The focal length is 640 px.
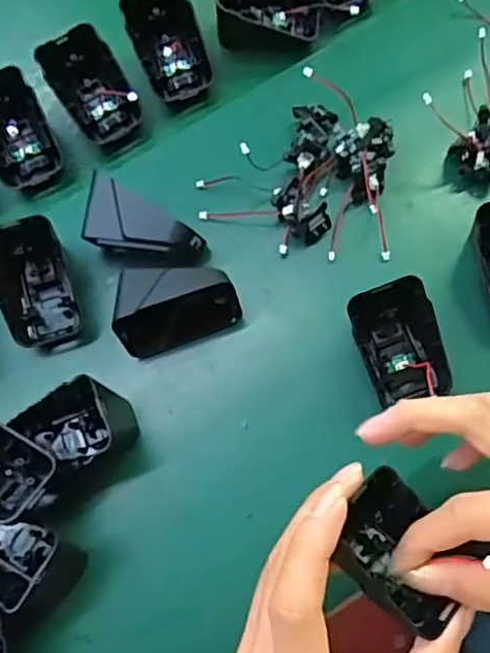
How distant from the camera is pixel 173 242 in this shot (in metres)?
0.368

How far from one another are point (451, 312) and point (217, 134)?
192 millimetres

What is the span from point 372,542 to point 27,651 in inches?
7.79

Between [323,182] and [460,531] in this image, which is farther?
[323,182]

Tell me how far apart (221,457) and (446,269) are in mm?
176

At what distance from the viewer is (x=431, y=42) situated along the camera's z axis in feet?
1.432

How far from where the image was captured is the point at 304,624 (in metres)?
0.214

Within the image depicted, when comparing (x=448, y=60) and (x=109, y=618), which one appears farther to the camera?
(x=448, y=60)

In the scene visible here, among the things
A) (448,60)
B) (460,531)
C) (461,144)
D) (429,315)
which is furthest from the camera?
(448,60)

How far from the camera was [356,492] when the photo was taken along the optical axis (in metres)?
0.269

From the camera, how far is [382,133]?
1.283 ft

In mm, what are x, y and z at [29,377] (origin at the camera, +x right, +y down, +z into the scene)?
(-127, 31, 387)

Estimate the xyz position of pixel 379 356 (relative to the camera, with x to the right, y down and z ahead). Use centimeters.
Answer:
(7.7, 1.7, 36.1)

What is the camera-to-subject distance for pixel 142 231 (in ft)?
1.214

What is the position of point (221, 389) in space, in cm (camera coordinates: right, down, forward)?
(-1.3, 3.7, 37.1)

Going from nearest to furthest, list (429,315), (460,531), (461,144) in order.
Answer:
1. (460,531)
2. (429,315)
3. (461,144)

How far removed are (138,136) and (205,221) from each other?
0.279ft

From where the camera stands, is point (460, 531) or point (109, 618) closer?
point (460, 531)

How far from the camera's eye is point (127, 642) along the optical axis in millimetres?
336

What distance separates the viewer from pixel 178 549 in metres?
0.348

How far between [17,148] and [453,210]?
28.1 centimetres

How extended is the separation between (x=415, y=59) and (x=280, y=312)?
20.1cm

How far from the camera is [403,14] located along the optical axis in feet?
1.465
